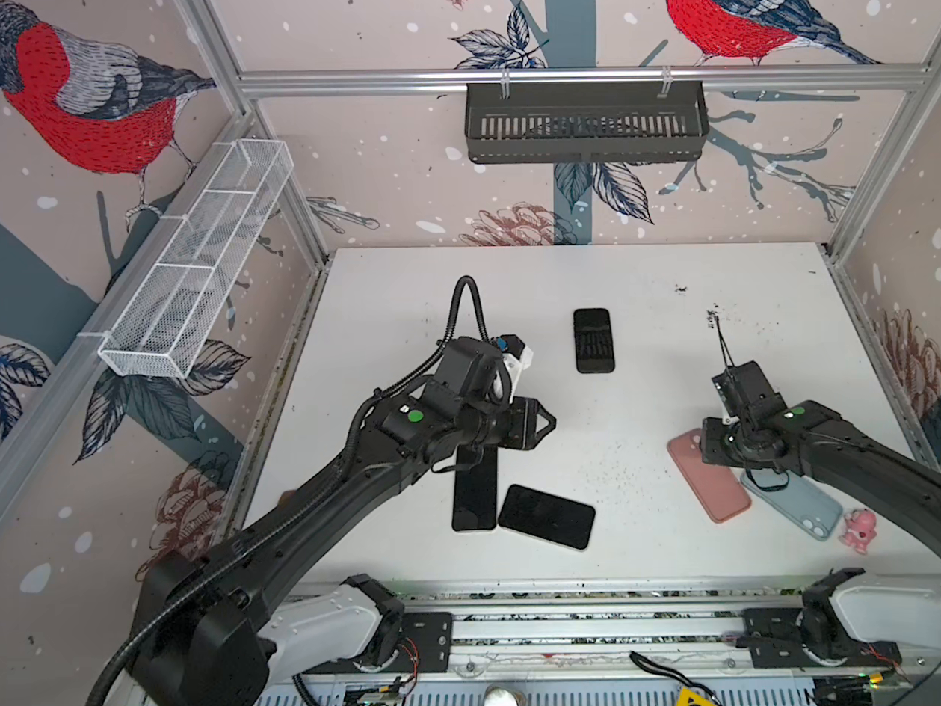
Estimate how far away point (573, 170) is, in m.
1.123
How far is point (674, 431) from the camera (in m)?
0.956
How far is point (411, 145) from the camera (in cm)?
107.4
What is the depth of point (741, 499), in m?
0.875
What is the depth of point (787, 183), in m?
1.149
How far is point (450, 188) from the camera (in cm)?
115.0
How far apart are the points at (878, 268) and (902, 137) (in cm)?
26.3
